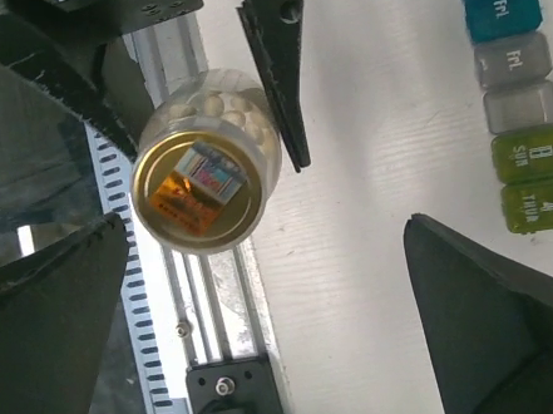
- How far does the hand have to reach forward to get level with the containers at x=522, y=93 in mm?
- 134 mm
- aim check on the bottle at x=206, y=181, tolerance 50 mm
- yes
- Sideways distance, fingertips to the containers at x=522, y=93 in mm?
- 149 mm right
